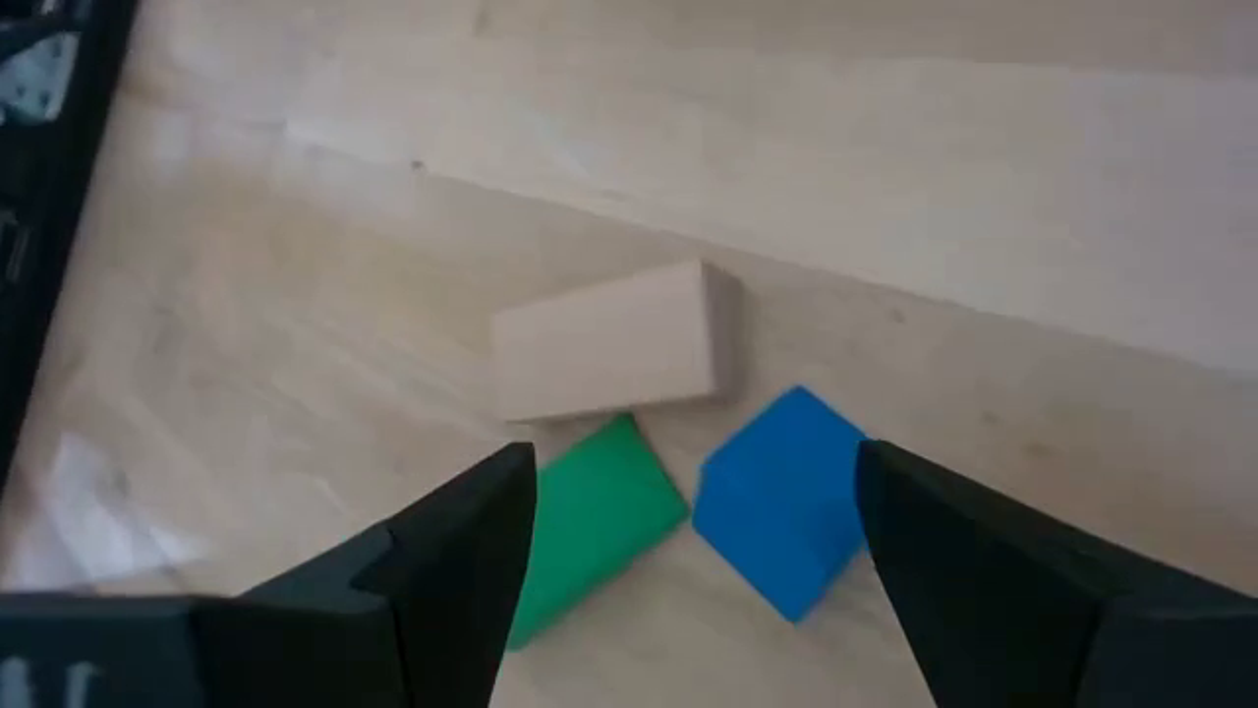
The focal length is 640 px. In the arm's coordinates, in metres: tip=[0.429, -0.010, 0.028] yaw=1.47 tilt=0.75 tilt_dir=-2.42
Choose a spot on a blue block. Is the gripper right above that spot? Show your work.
Blue block: pixel (783, 498)
Where the gripper would land: (731, 462)
Error right in the image ≈ 0.010 m
Error up in the image ≈ -0.006 m
Image right, in the arm's axes = (cos(yaw), sin(yaw)) = (cos(1.47), sin(1.47)) = (0.101, 0.995)
Image up, in the arm's axes = (-sin(yaw), cos(yaw)) = (-0.995, 0.101)
Move = error right × image right + error up × image up = 0.010 × (0.101, 0.995) + (-0.006) × (-0.995, 0.101) = (0.007, 0.009) m
Target = tip + move = (0.429, -0.010) + (0.007, 0.009) = (0.436, -0.001) m
Length of the move = √(0.007² + 0.009²) = 0.011 m
Lined up (within 0.02 m)? 0.011 < 0.02, so yes
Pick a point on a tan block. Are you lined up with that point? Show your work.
Tan block: pixel (610, 339)
Where the gripper would land: (731, 462)
Error right in the image ≈ -0.032 m
Error up in the image ≈ 0.027 m
Image right, in the arm's axes = (cos(yaw), sin(yaw)) = (cos(1.47), sin(1.47)) = (0.101, 0.995)
Image up, in the arm's axes = (-sin(yaw), cos(yaw)) = (-0.995, 0.101)
Move = error right × image right + error up × image up = -0.032 × (0.101, 0.995) + 0.027 × (-0.995, 0.101) = (-0.030, -0.029) m
Target = tip + move = (0.429, -0.010) + (-0.030, -0.029) = (0.399, -0.039) m
Length of the move = √((-0.030)² + (-0.029)²) = 0.042 m
Lined up (within 0.02 m)? 0.042 ≥ 0.02, so no
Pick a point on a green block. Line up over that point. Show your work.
Green block: pixel (590, 516)
Where the gripper would land: (731, 462)
Error right in the image ≈ -0.038 m
Error up in the image ≈ -0.013 m
Image right, in the arm's axes = (cos(yaw), sin(yaw)) = (cos(1.47), sin(1.47)) = (0.101, 0.995)
Image up, in the arm's axes = (-sin(yaw), cos(yaw)) = (-0.995, 0.101)
Move = error right × image right + error up × image up = -0.038 × (0.101, 0.995) + (-0.013) × (-0.995, 0.101) = (0.009, -0.039) m
Target = tip + move = (0.429, -0.010) + (0.009, -0.039) = (0.438, -0.049) m
Length of the move = √(0.009² + (-0.039)²) = 0.040 m
Lined up already (within 0.02 m)? 0.040 ≥ 0.02, so no
